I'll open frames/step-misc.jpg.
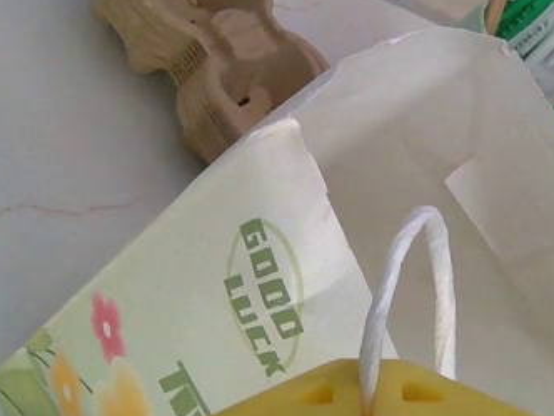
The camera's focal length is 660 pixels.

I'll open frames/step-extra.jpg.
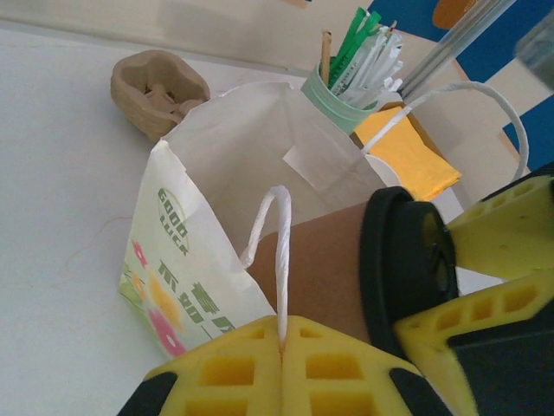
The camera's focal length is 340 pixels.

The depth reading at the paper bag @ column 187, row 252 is seventeen centimetres.
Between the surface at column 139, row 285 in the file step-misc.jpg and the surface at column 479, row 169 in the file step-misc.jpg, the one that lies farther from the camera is the surface at column 479, row 169 in the file step-misc.jpg.
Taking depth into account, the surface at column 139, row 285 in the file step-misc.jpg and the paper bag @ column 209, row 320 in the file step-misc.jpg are three centimetres apart.
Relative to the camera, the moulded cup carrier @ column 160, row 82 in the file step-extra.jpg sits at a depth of forty-six centimetres.
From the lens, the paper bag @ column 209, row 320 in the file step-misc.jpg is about seventeen centimetres away.
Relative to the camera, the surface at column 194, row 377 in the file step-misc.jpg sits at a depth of eighteen centimetres.
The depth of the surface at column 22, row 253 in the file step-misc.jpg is thirty-seven centimetres.
